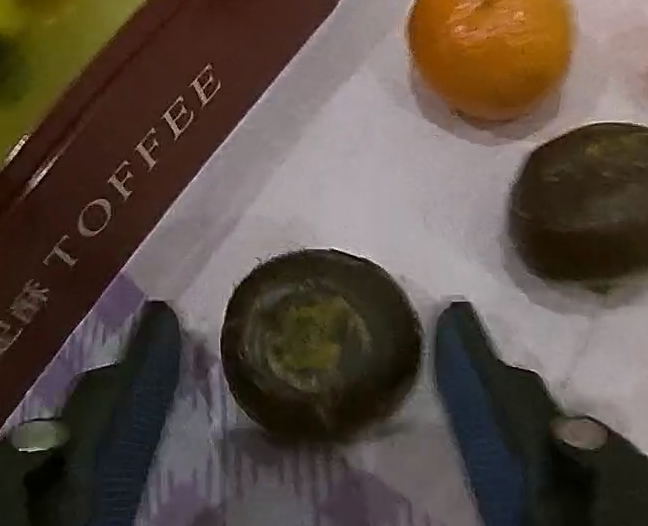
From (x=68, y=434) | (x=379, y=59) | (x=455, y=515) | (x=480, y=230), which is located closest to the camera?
(x=68, y=434)

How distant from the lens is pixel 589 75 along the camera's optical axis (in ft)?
0.477

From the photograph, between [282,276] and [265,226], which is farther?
[265,226]

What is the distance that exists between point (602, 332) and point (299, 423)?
0.215 ft

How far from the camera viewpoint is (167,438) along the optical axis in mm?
128

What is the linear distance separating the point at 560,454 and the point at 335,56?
12.1 centimetres

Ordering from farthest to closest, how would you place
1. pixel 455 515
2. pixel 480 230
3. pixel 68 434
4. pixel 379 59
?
pixel 379 59
pixel 480 230
pixel 455 515
pixel 68 434

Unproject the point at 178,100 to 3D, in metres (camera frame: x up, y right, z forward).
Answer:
(0.036, -0.033, 0.134)

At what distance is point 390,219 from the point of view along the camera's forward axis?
14.0 centimetres

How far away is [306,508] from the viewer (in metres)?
0.119

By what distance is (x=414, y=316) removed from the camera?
0.117 m

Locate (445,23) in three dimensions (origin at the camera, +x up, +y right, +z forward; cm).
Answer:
(5.2, 2.7, 12.7)

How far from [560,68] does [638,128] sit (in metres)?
0.024

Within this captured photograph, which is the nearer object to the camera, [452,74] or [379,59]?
[452,74]

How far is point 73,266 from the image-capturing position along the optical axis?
132 millimetres

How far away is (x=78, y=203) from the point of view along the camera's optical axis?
4.88 inches

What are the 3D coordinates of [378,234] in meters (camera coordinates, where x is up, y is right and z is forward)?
(0.006, 0.012, 0.140)

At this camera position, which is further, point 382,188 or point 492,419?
point 382,188

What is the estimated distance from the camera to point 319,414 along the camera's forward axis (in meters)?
0.109

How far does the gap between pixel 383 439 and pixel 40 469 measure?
0.227 ft

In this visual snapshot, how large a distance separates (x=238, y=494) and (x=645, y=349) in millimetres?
90

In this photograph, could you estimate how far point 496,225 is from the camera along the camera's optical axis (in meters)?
0.135

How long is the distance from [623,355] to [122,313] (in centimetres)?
11.3
